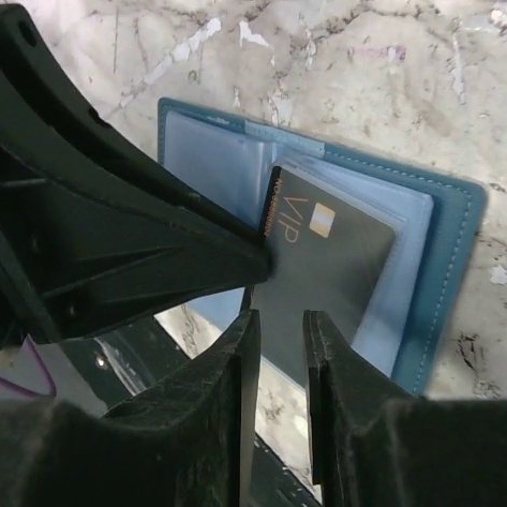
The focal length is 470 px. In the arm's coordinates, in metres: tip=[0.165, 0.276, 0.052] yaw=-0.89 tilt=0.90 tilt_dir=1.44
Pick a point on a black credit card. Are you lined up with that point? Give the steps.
Black credit card: at (328, 240)
Spot straight below the gripper: (346, 289)
Offset right in the picture ≈ -0.008 m
Offset up in the picture ≈ 0.018 m
Picture right, in the arm's axes = (cos(yaw), sin(yaw)) = (cos(-0.89), sin(-0.89)) = (0.629, -0.777)
Picture up, in the arm's axes = (-sin(yaw), cos(yaw)) = (0.777, 0.629)
Move = offset right × picture right + offset up × picture up = -0.008 × (0.629, -0.777) + 0.018 × (0.777, 0.629) = (0.009, 0.018) m
Target = tip + move = (0.165, 0.276) + (0.009, 0.018) = (0.174, 0.294) m
Distance to move = √(0.009² + 0.018²) = 0.02012 m
Lined up (within 0.02 m)? 0.02012 ≥ 0.02, so no
